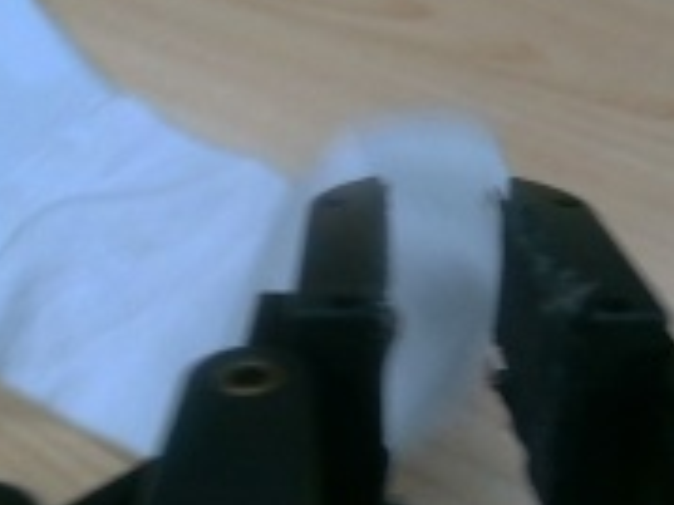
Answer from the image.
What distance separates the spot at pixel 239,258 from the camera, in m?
0.217
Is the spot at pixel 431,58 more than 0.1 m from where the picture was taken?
yes
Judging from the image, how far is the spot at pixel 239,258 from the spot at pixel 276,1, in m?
0.091
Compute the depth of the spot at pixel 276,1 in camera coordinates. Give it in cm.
25.8
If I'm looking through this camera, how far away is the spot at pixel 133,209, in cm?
22.3
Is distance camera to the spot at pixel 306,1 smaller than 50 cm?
yes
